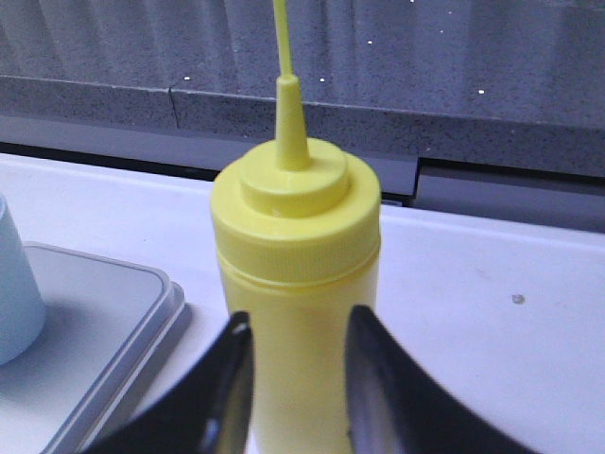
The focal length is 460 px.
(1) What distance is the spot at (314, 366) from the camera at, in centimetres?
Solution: 18.6
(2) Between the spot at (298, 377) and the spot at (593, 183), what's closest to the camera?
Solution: spot at (298, 377)
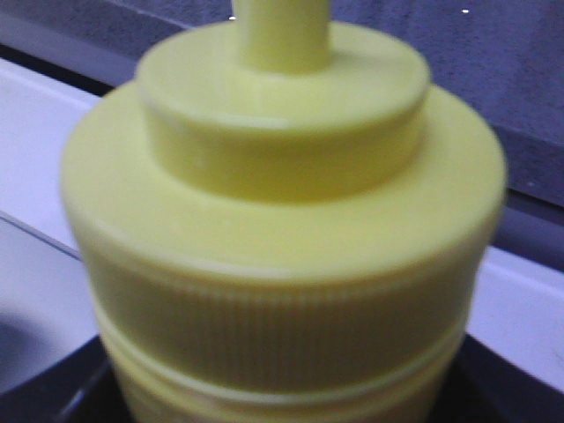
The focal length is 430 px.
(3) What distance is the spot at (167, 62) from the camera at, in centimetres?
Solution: 6.8
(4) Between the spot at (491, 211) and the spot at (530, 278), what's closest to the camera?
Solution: spot at (491, 211)
